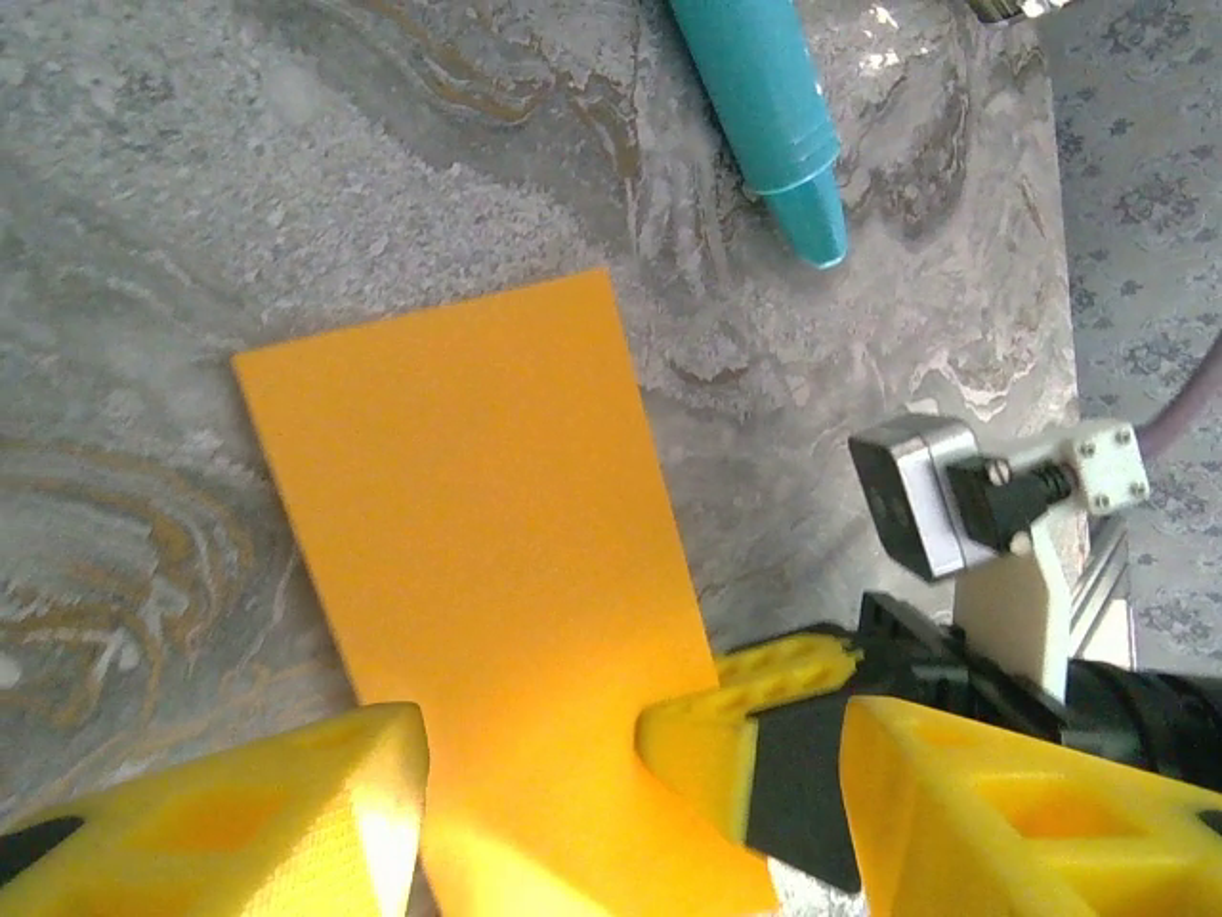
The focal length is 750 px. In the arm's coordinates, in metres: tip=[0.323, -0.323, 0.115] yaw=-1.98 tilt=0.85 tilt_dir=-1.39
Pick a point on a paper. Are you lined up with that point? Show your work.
Paper: pixel (478, 497)
Going straight down, the gripper lands at: (329, 617)
Error right in the image ≈ 0.035 m
Error up in the image ≈ 0.025 m
Image right, in the arm's axes = (cos(yaw), sin(yaw)) = (cos(-1.98), sin(-1.98)) = (-0.398, -0.917)
Image up, in the arm's axes = (-sin(yaw), cos(yaw)) = (0.917, -0.398)
Move = error right × image right + error up × image up = 0.035 × (-0.398, -0.917) + 0.025 × (0.917, -0.398) = (0.009, -0.042) m
Target = tip + move = (0.323, -0.323) + (0.009, -0.042) = (0.332, -0.365) m
Distance to move = √(0.009² + (-0.042)²) = 0.043 m
Lined up (within 0.02 m)? 0.043 ≥ 0.02, so no
